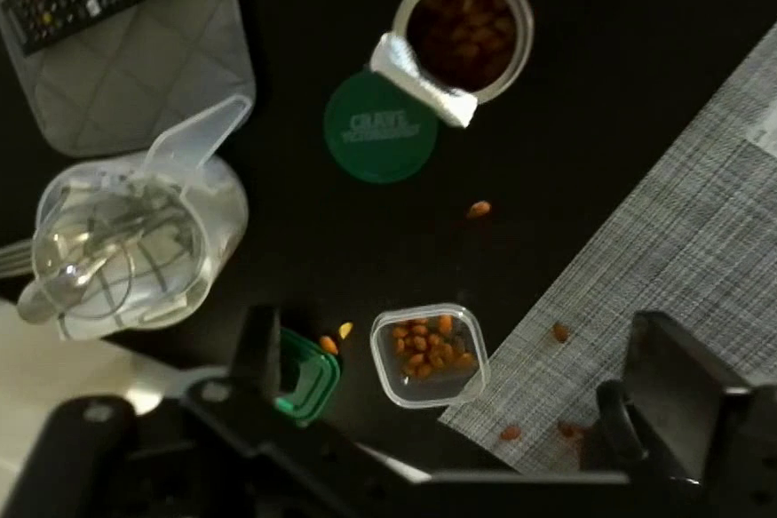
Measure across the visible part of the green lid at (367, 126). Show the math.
Actual size ~ 8.7 cm
Edge pixels: (329, 101), (423, 163)
Size in the image = sqrt((423 - 329)**2 + (163 - 101)**2) = 113 px
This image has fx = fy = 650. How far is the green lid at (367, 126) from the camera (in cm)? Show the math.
Depth = focal length * actual size / size in the image = 650 * 8.7 / 113 = 50.0 cm
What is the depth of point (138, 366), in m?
0.63
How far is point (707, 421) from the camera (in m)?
0.13
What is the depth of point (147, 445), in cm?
11.0
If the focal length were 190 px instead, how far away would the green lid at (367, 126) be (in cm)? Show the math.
Depth = focal length * actual size / size in the image = 190 * 8.7 / 113 = 14.6 cm
